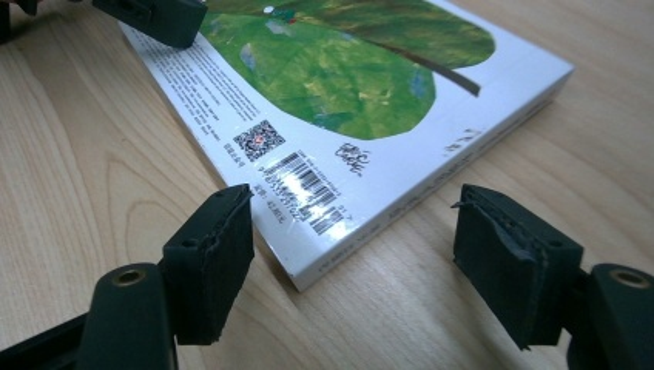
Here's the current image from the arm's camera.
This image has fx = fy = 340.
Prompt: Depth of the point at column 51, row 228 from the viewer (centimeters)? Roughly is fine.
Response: 13

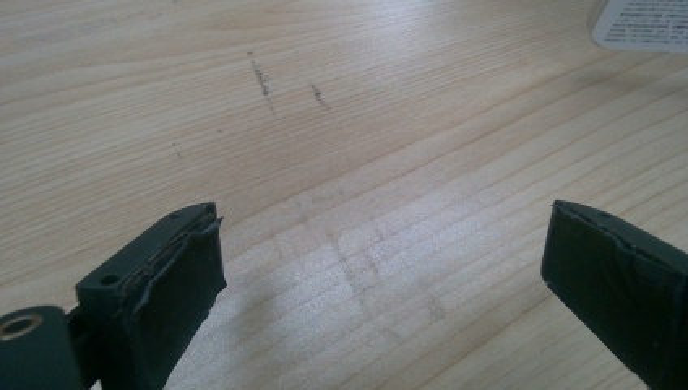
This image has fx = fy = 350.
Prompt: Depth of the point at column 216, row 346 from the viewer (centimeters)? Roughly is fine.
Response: 11

